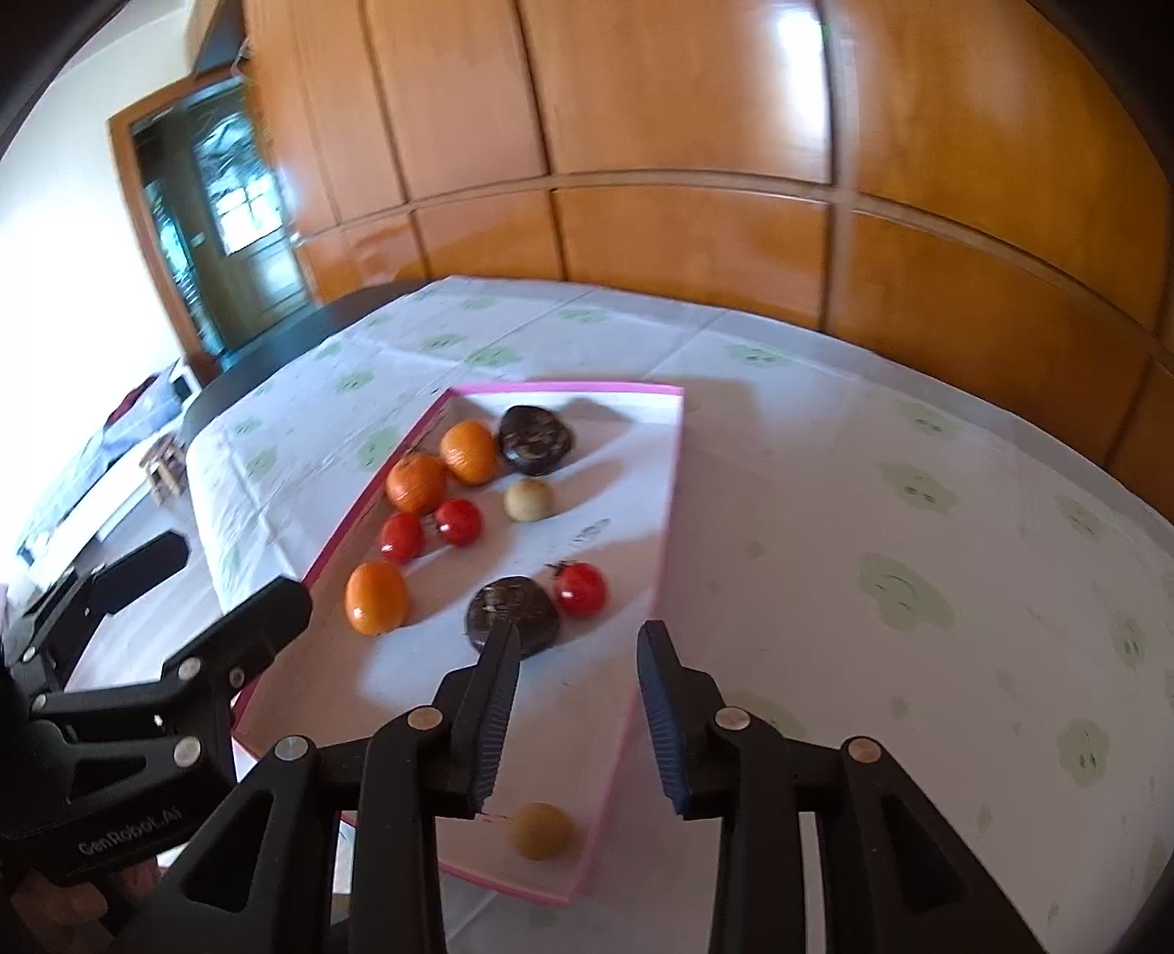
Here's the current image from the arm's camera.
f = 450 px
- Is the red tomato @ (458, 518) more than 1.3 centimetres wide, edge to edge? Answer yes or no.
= yes
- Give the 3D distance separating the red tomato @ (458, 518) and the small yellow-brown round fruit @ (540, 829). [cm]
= 16.9
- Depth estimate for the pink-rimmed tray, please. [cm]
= 20.6
